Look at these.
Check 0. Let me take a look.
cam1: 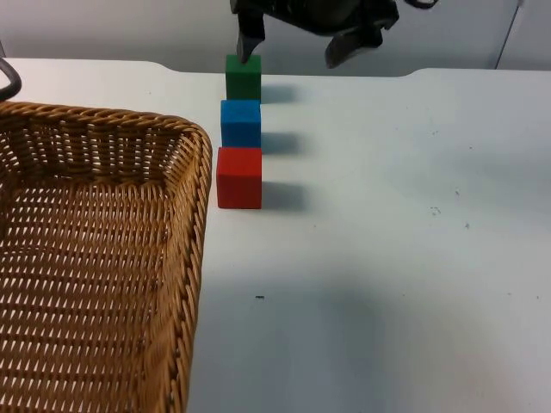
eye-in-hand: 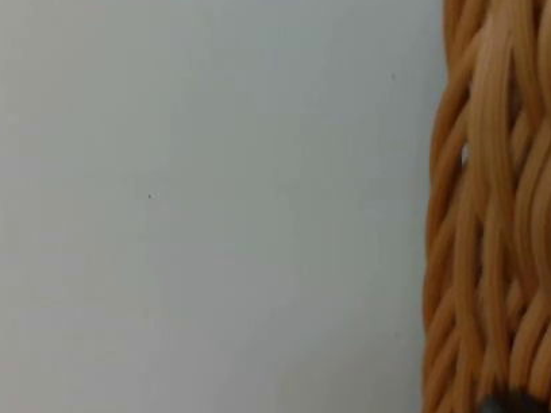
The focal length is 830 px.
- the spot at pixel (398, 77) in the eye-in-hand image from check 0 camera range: 25.0 cm
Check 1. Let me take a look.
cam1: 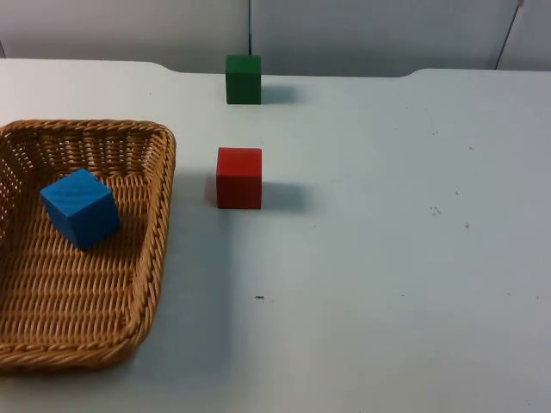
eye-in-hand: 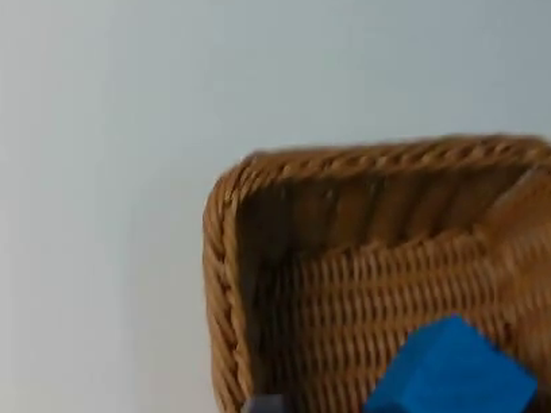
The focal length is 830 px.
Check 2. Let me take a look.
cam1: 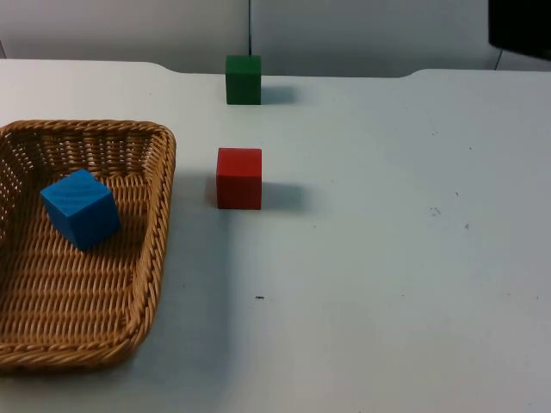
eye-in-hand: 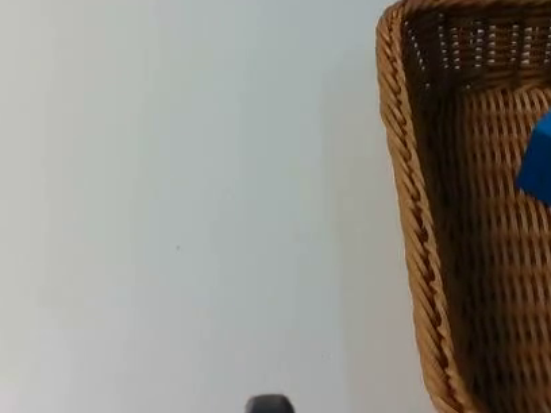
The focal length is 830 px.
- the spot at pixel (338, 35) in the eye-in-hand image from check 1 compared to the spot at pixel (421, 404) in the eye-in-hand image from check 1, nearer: the spot at pixel (421, 404) in the eye-in-hand image from check 1
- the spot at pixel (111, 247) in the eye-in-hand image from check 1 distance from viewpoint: 42.1 cm
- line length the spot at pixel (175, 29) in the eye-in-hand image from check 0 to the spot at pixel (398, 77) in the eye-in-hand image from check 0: 7.3 cm
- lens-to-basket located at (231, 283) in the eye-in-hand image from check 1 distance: 36.0 cm
